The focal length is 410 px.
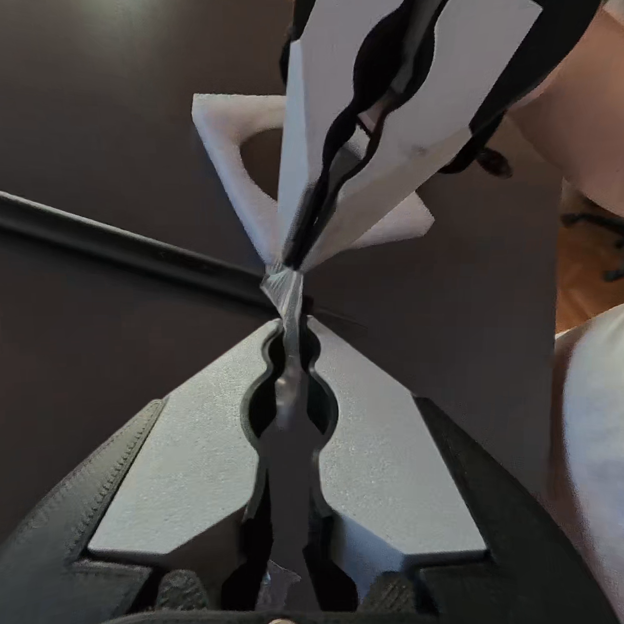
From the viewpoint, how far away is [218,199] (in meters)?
0.236

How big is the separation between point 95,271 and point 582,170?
0.923 feet

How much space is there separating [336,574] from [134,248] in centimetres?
16.0

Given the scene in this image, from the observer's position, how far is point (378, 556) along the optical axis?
0.062 m

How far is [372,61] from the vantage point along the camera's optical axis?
5.80 inches

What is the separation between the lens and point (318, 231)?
0.128 m

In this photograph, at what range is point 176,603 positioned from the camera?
0.052 m

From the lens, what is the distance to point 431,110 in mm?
129

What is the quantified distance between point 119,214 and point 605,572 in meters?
0.285

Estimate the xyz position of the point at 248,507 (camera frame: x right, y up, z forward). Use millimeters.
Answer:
(-11, -34, 67)

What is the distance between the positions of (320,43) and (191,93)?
0.178m

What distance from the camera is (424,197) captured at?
11.87 inches

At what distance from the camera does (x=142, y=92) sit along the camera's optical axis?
0.264m

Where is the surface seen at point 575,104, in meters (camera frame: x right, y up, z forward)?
(0.138, 0.107, 0.238)

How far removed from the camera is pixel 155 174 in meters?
0.231

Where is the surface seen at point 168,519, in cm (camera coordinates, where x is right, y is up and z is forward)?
(-2.4, -3.5, 6.5)
